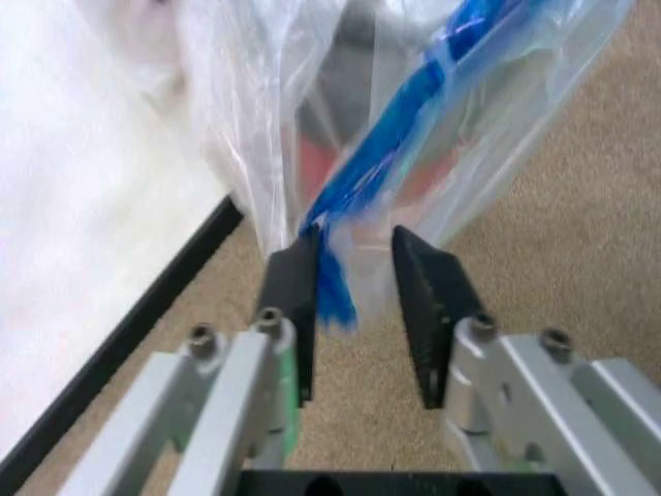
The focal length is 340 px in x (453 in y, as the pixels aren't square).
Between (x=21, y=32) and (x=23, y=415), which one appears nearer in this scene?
(x=21, y=32)

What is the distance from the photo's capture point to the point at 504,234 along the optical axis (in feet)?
1.470

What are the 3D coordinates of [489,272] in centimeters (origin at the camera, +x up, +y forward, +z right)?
(-2.2, 43.5, 20.9)

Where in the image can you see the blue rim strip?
(333, 289)

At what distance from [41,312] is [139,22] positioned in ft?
1.053

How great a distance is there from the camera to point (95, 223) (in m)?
0.449

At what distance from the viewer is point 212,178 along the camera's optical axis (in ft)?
1.768

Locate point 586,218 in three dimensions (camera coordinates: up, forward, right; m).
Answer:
(0.029, 0.423, 0.327)

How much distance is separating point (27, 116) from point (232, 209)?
0.915ft

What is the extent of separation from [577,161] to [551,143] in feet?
0.128

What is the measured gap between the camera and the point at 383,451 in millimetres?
388

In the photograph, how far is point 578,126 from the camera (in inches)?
18.61

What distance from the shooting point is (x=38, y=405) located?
0.507 m

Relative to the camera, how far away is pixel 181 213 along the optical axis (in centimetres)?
52.8

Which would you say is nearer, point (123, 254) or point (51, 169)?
point (51, 169)

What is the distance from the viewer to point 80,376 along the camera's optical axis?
528 millimetres

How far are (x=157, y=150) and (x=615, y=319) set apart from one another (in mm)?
584
